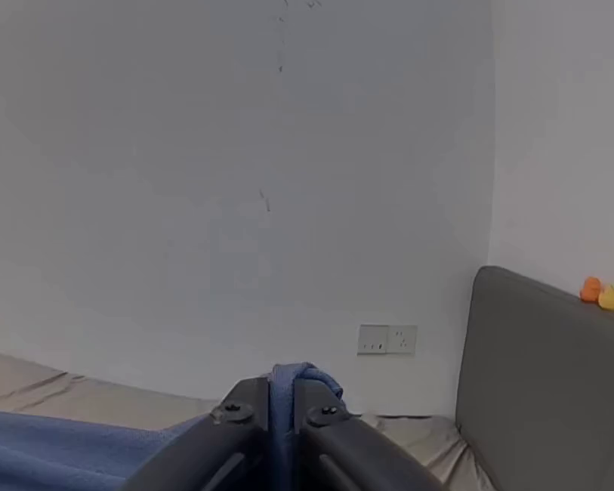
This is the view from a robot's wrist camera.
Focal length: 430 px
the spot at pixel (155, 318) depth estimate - 1.250m
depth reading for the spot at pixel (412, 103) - 1.191m
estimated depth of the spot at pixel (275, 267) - 1.234m
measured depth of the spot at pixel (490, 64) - 1.176m
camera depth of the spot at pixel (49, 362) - 1.268m
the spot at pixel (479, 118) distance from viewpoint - 1.190m
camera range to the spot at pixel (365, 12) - 1.170m
